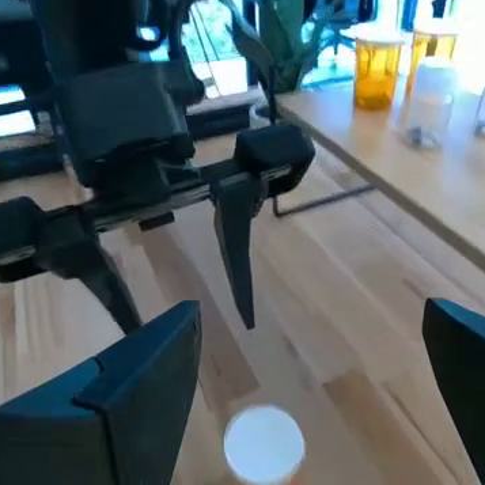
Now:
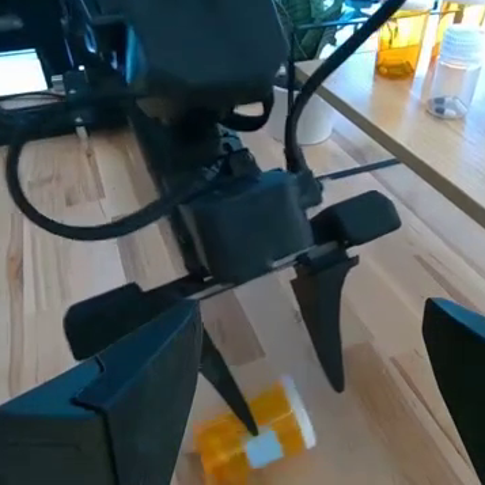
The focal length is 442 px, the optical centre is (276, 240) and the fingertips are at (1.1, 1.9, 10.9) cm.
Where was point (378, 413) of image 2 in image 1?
[373, 439]
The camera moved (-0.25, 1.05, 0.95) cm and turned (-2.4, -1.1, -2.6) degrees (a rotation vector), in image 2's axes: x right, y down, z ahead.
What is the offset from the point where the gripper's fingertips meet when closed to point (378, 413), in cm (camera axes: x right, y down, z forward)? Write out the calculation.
In image 1: (373, 439)
Lens distortion: small
Corrected for the turn = (373, 439) rotated by (2.4, 1.1, 2.6) degrees = (372, 422)
Disparity in y = 422 - 413 = 9 px, too small to triangulate
Depth ≈ 31.0 cm
Right of the camera = (x - centre x) · depth / focal length = (378 - 276) · 31.0 / 442 = 7.2 cm
Down from the camera = (y - centre y) · depth / focal length = (413 - 240) · 31.0 / 442 = 12.1 cm
From the fingertips = (right, down, depth) - fingertips = (7.2, 12.1, 31.0) - (1.1, 1.9, 10.9) = (6.1, 10.2, 20.1) cm
If I closed now, would that point be between the fingertips? no
